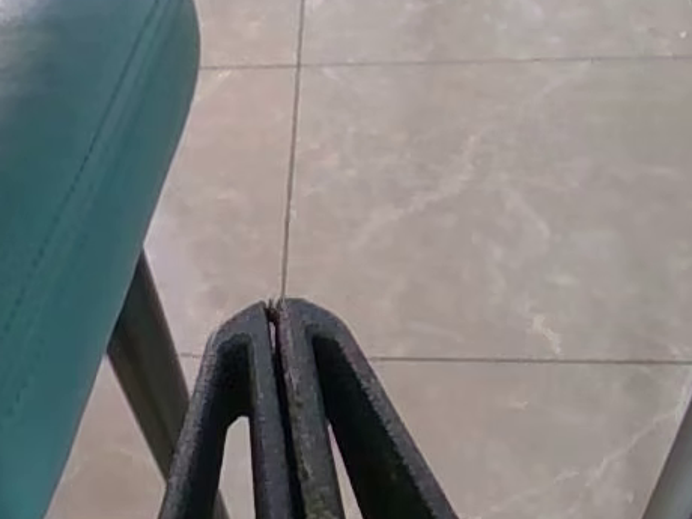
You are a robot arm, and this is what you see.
<question>The spot at pixel x=166, y=97 vs the spot at pixel x=388, y=184: is the first one nearer the camera? (Y/N)</question>
<answer>Y</answer>
<question>If you stretched a string from the spot at pixel x=519, y=236 straight to the spot at pixel x=616, y=379, how long would it be?</question>
<answer>Best guess: 0.24 m.</answer>
<question>For this image, determine the depth of the spot at pixel x=313, y=224.</question>
<answer>1.24 m or so.</answer>
<question>Give me the range from the camera to the spot at pixel x=519, y=236.</question>
<answer>About 1.22 m from the camera.</answer>
<question>Depth of the spot at pixel x=616, y=379 from the viewer?</question>
<answer>Its depth is about 1.05 m.</answer>
<question>How far does the camera sit from the spot at pixel x=373, y=53?</question>
<answer>The camera is 1.54 m from the spot at pixel x=373, y=53.</answer>
<question>depth from camera for the spot at pixel x=27, y=267</question>
<answer>Roughly 0.24 m.</answer>
<question>What distance separates the spot at pixel x=313, y=224 from the spot at pixel x=373, y=53?</question>
<answer>Estimated: 0.41 m.</answer>
